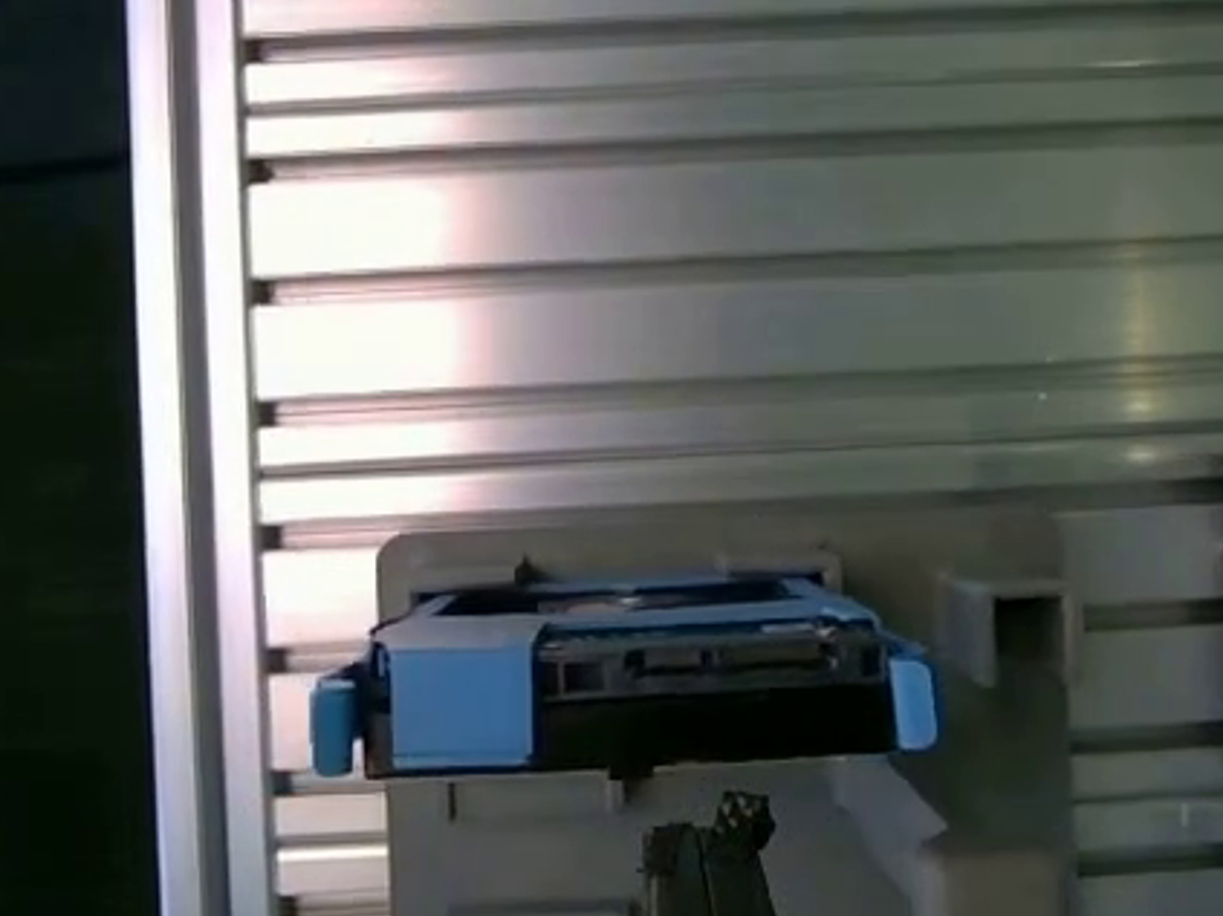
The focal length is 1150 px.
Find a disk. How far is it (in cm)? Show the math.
Location: (631, 686)
Endpoints: (314, 687), (936, 667)
Apparent size = √((936 − 314)² + (687 − 667)²) = 622 px
Actual size ≈ 11.2 cm
Depth = focal length × actual size / apparent size = 1150 × 11.2 / 622 = 20.7 cm
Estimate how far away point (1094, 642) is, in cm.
37.1
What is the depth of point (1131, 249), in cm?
37.5
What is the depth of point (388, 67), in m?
0.373
